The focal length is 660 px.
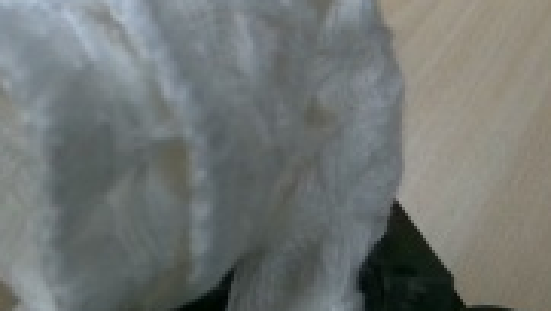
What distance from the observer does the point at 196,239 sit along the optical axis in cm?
6.8

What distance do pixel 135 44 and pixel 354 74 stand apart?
0.096 feet

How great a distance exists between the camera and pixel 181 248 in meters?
0.069

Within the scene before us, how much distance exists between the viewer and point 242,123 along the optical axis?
66 mm

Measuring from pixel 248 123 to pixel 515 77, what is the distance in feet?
0.540

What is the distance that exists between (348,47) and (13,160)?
0.040 metres

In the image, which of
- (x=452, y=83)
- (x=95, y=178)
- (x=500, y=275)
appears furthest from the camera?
(x=452, y=83)

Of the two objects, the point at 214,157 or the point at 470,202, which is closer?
the point at 214,157

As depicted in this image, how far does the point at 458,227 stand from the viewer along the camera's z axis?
0.617ft

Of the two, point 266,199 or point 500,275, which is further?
point 500,275

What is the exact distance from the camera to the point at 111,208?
65mm

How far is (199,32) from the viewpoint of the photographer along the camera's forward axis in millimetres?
64

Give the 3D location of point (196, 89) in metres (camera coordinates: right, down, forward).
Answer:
(-0.008, -0.006, 0.062)

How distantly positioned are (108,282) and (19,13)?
28mm

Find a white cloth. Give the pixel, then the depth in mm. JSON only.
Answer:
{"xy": [156, 153], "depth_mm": 64}

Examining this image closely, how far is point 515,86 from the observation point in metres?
0.209

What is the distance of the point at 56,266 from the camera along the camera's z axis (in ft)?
0.214

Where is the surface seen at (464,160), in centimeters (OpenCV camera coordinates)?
(5.5, 0.2, 19.9)
